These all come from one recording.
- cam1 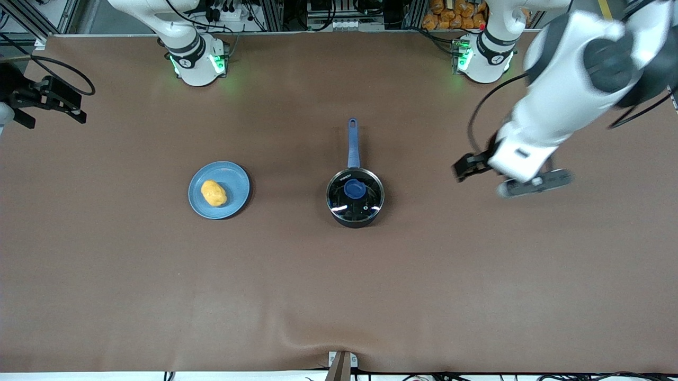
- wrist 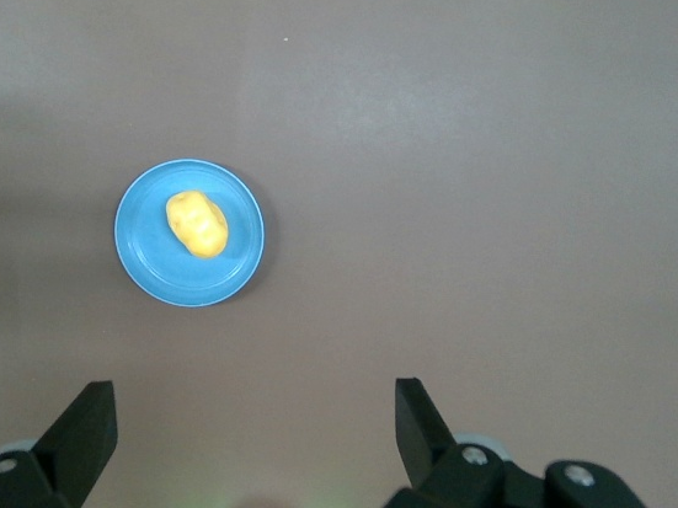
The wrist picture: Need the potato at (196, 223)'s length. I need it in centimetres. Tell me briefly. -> Probably 9.3 centimetres.
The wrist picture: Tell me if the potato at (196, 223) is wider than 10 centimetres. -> No
